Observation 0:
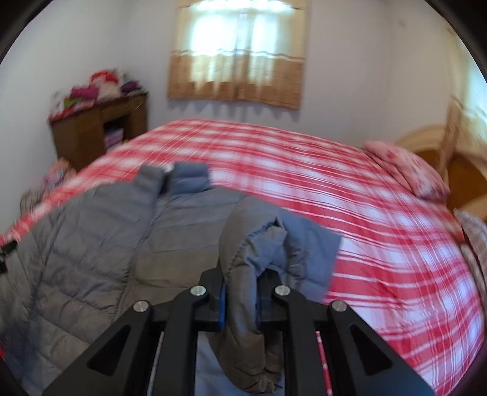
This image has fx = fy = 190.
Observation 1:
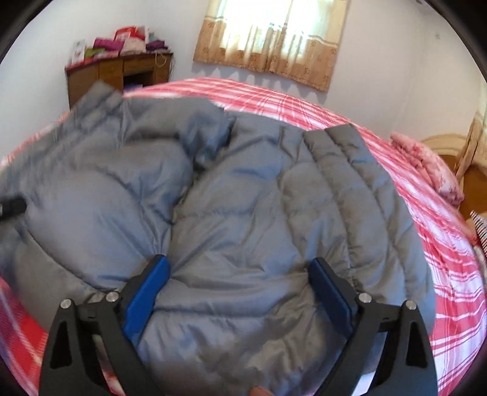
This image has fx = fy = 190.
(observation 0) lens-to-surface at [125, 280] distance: 22.6 cm
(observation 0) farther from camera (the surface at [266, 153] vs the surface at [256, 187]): the surface at [266, 153]
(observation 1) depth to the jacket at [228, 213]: 12.9 cm
